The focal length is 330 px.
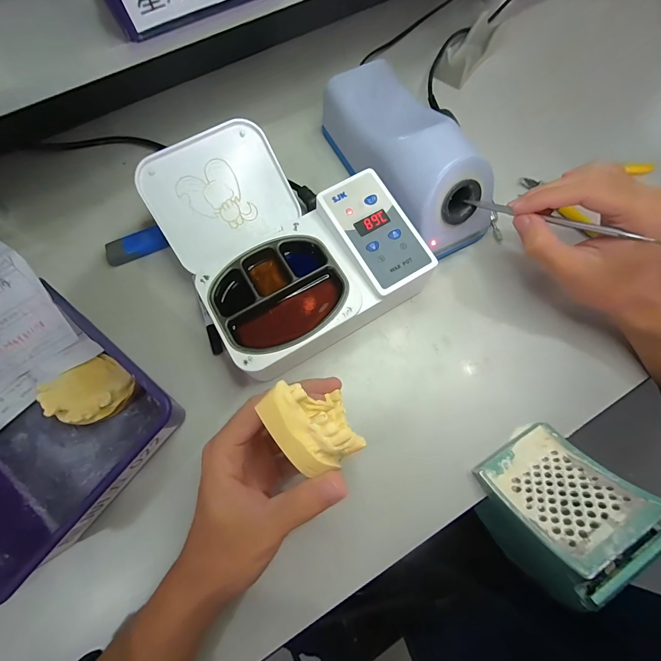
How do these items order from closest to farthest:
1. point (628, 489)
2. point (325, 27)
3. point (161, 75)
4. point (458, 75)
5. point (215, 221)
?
point (628, 489) < point (215, 221) < point (458, 75) < point (161, 75) < point (325, 27)

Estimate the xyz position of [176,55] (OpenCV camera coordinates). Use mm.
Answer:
(-228, -408, 458)

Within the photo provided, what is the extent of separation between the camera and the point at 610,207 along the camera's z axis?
22.4 centimetres

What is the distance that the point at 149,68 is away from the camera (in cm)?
44.1

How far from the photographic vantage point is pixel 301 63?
48.4cm

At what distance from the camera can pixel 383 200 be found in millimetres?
281

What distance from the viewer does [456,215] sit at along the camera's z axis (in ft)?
0.959

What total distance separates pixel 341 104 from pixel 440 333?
254mm

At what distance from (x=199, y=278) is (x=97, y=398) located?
0.131 metres

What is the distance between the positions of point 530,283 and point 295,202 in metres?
0.252

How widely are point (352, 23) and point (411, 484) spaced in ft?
2.162

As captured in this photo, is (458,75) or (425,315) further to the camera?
(458,75)

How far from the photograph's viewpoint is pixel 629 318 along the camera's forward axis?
26.7 cm

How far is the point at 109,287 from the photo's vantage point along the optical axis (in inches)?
12.66

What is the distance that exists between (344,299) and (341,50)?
45.2 centimetres

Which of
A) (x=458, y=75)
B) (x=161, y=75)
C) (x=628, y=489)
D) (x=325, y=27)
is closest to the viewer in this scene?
(x=628, y=489)

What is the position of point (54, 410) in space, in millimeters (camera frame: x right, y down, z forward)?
(-223, 63, 260)

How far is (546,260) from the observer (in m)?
0.260

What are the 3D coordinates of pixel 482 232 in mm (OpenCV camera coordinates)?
(152, -99, 326)

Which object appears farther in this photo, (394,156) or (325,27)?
(325,27)

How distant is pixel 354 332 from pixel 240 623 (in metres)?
0.245

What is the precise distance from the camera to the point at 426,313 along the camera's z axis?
318mm

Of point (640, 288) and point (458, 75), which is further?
point (458, 75)
